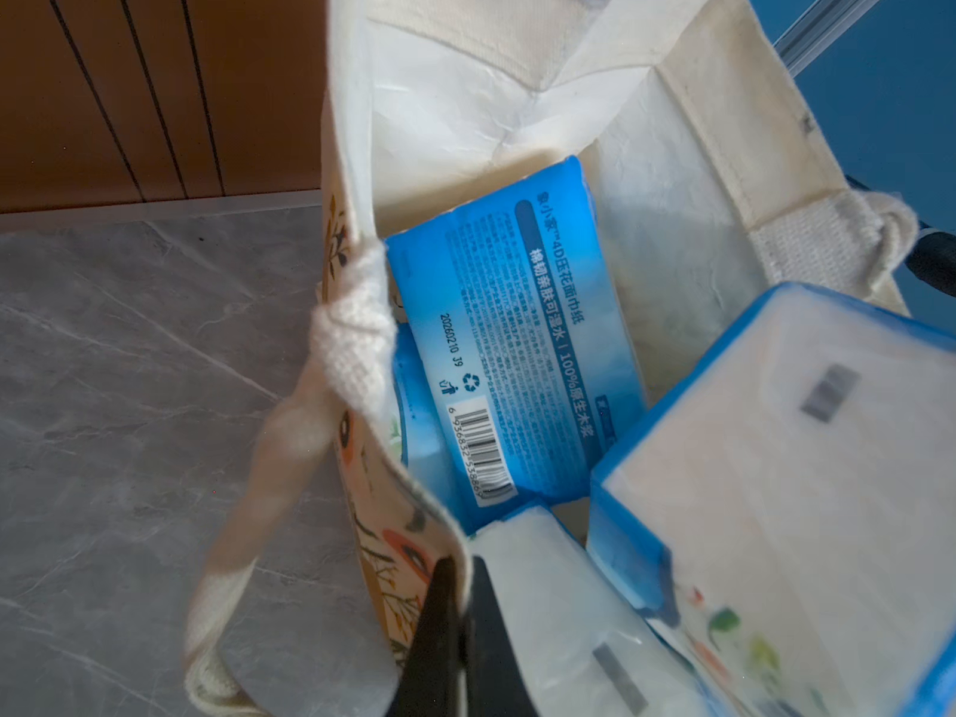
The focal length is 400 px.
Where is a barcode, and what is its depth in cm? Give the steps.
Position in the image: (472, 424)
Edges: (464, 400), (499, 502)
Apparent span = √((499 − 464)² + (502 − 400)²) = 108 px
Actual span ≈ 4.9 cm
Distance from the camera = focal length × actual span ÷ apparent span = 400 × 4.9 ÷ 108 = 18.1 cm
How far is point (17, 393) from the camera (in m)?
0.309
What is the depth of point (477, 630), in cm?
7.1
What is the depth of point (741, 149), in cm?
15.6
